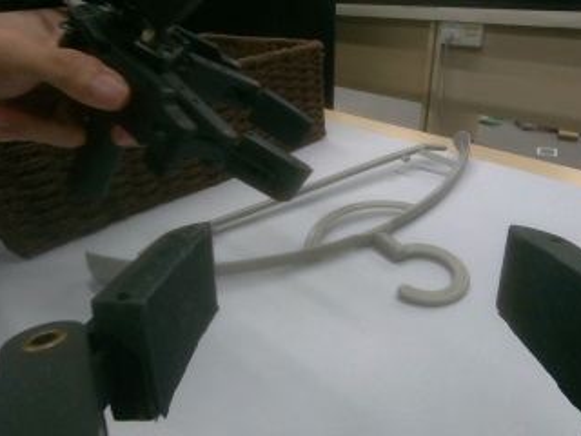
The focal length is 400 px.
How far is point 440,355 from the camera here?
0.23 metres

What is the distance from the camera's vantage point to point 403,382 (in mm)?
217

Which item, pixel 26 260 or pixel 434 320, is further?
pixel 26 260

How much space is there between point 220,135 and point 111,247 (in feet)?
0.71

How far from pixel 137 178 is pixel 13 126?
155 millimetres

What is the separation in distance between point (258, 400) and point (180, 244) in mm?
162

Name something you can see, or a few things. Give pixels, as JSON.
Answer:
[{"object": "hanger", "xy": [458, 277]}]

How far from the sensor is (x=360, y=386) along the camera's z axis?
218mm

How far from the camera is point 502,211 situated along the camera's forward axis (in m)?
0.36

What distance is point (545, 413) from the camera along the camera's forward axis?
0.19 m

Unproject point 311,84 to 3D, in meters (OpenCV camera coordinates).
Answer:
(0.027, -0.170, 0.500)

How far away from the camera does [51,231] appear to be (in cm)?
35.7

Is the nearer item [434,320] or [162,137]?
[162,137]

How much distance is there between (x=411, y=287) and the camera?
0.901ft

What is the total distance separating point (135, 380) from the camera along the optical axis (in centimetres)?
7.0

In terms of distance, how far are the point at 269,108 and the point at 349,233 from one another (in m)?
0.14

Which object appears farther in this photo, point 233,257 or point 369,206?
point 369,206

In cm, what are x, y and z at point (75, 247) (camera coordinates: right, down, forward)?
(-18.8, 2.6, 36.0)
